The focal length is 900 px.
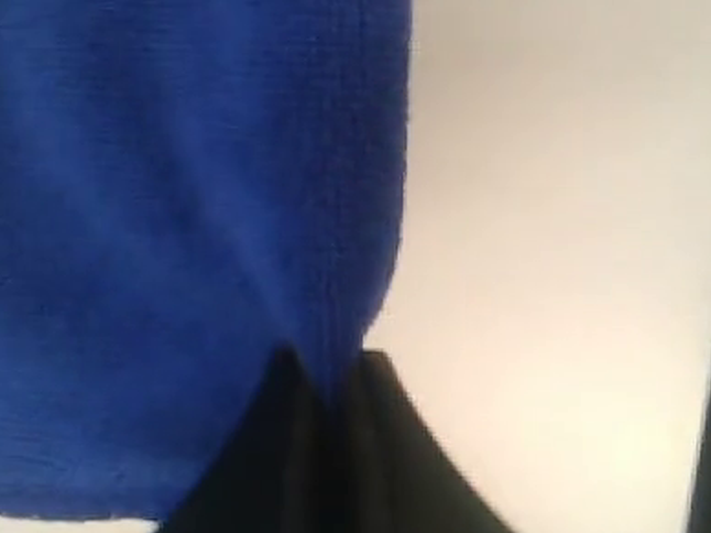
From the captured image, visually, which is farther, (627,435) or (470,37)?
(627,435)

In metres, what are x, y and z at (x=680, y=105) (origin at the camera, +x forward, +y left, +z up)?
(0.188, -0.067, 0.033)

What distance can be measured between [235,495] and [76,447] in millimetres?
94

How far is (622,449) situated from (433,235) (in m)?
0.065

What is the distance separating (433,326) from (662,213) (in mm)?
54

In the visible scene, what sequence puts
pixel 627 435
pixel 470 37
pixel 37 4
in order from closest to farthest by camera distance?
pixel 37 4 < pixel 470 37 < pixel 627 435

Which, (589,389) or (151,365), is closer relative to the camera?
(151,365)

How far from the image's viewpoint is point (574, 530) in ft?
0.680

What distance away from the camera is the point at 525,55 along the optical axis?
0.587 feet

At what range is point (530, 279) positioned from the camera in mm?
191

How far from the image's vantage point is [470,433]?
0.196 m

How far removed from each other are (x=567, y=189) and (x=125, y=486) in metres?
0.104

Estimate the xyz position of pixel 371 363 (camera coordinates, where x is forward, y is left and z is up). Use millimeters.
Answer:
(112, -2, -12)

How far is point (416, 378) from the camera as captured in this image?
0.625 ft

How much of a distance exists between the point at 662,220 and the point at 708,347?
31mm

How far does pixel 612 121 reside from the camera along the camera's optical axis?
0.186 meters

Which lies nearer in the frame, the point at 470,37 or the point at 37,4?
the point at 37,4

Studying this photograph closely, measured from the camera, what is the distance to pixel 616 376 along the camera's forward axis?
20.0cm

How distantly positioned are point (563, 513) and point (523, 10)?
0.108 m

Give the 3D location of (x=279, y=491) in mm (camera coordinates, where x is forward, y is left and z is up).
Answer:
(84, 7, -20)

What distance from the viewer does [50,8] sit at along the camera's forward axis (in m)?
0.150

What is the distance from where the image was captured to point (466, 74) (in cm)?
17.8

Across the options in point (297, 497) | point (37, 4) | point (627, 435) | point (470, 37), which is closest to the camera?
point (297, 497)
